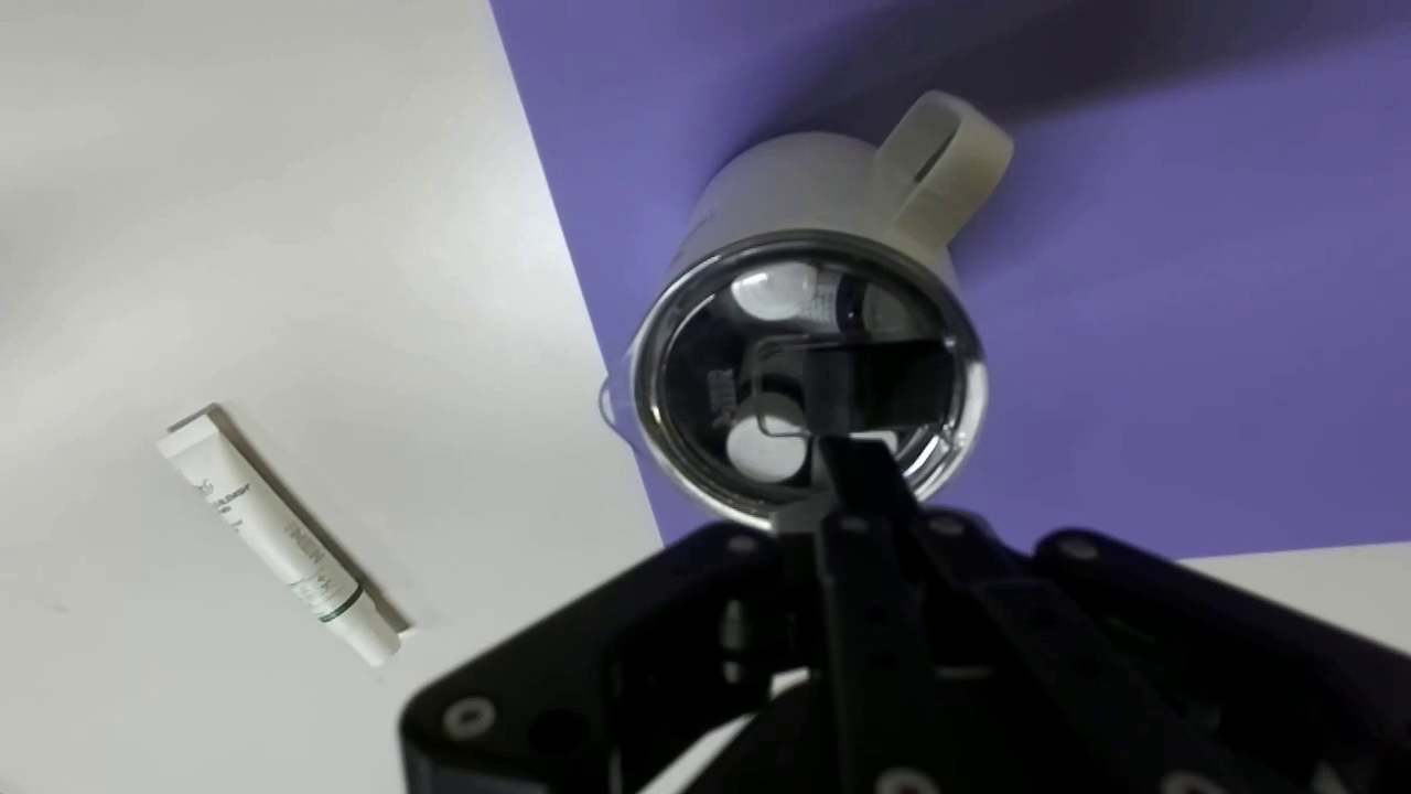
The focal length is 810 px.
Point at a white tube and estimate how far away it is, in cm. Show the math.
Location: (277, 530)
Edges: (178, 427), (392, 654)
Size in the image = sqrt((392 - 178)^2 + (654 - 427)^2) = 312 px
Real size: about 14.2 cm
Depth = focal length * real size / size in the image = 810 * 14.2 / 312 = 36.9 cm
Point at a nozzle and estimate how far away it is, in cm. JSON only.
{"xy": [854, 387], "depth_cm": 19.7}
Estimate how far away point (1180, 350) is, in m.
0.279
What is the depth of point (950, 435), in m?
0.197
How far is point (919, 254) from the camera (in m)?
0.179
